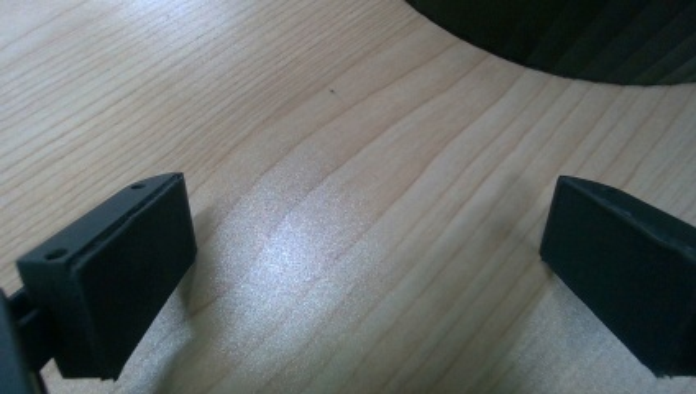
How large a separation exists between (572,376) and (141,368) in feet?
0.338

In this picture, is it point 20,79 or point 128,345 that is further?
point 20,79

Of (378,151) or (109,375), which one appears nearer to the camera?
(109,375)

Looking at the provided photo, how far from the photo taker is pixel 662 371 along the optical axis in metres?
0.061

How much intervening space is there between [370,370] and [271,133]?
0.071 meters

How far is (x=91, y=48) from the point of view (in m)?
0.120

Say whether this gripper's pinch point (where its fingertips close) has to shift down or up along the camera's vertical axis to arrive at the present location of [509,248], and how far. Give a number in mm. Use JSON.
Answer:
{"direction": "down", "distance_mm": 19}

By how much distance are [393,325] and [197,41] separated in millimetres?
112

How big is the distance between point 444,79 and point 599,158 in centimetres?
5.4

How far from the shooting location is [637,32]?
0.099 m

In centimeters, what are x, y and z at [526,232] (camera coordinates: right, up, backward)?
(5.0, -1.0, -9.9)

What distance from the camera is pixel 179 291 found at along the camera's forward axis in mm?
91

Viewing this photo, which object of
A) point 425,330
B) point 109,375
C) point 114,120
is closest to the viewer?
point 109,375

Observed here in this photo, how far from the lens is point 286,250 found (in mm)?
96

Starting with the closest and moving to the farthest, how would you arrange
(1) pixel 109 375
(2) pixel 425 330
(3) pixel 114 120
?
(1) pixel 109 375 < (2) pixel 425 330 < (3) pixel 114 120

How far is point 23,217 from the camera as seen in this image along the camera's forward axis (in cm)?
9.7

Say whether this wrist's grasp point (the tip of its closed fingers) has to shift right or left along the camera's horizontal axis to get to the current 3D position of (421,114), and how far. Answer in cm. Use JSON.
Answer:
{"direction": "right", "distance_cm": 1.9}

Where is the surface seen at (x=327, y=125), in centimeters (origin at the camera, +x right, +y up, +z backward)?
(-0.6, 2.2, -11.1)

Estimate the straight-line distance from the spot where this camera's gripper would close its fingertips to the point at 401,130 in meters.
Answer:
0.020

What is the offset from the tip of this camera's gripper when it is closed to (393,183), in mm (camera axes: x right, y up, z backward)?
(8, -1, 4)

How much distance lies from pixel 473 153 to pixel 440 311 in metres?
0.048

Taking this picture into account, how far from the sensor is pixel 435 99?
115 mm

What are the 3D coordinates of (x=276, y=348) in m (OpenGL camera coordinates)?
(-0.017, -0.037, -0.086)

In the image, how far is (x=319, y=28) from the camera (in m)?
0.126

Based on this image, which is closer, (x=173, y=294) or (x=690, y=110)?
(x=173, y=294)

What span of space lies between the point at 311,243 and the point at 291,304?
0.054ft

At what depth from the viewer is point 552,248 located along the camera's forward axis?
0.291 ft
